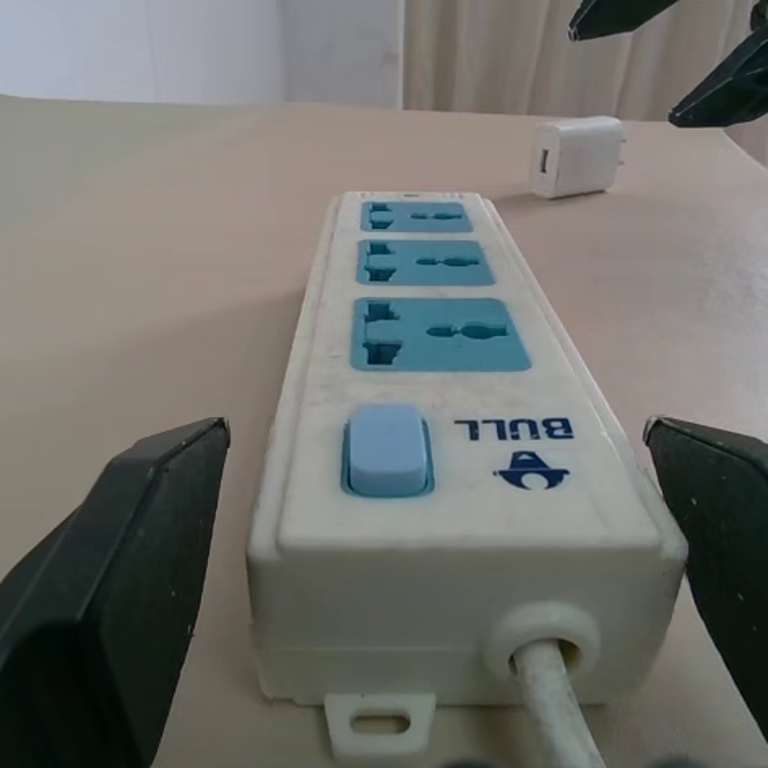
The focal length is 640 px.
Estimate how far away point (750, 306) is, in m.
0.224
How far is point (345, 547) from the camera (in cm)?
8.0
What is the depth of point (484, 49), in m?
1.192
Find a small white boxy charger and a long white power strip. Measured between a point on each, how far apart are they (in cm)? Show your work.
Small white boxy charger: at (578, 155), depth ≈ 33.0 cm
Long white power strip: at (461, 471), depth ≈ 9.2 cm
Offset in the image plane ≈ 16.4 cm
Depth offset = 33.0 − 9.2 = 23.8 cm
Total distance = √(offset in the image plane² + depth offset²) = √(16.4² + 23.8²) = 28.9 cm
